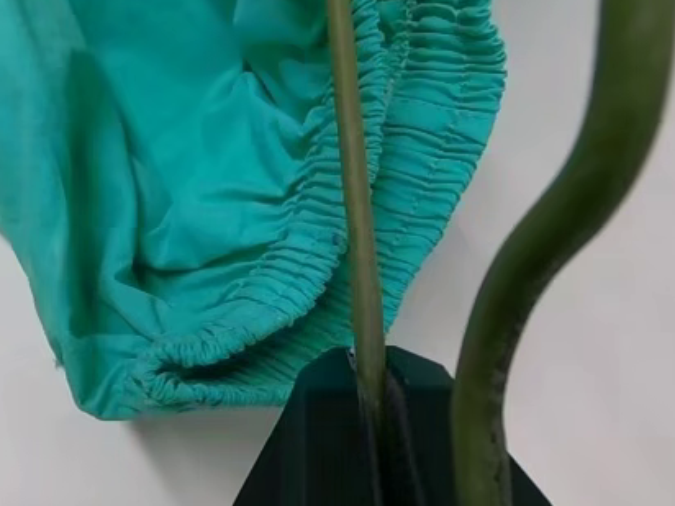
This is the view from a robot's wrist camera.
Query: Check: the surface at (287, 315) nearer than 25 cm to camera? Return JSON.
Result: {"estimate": true}
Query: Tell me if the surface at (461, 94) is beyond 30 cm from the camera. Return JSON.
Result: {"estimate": false}
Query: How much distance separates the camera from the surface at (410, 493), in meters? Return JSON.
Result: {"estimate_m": 0.064}
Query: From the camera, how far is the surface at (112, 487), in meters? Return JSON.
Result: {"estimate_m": 0.142}
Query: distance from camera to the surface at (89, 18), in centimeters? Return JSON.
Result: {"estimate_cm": 18.0}
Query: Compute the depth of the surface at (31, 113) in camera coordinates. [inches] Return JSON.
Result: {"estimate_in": 5.8}
